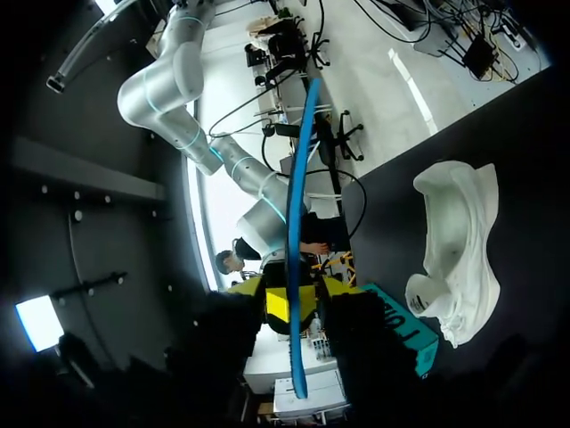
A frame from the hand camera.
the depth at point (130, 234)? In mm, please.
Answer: about 2097 mm
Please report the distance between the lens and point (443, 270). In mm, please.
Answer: about 179 mm
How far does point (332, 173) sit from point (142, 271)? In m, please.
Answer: about 3.726 m
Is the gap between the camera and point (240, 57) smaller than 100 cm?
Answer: nope
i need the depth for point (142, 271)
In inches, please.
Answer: about 85.7 in
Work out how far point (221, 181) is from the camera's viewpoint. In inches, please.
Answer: about 131.4 in
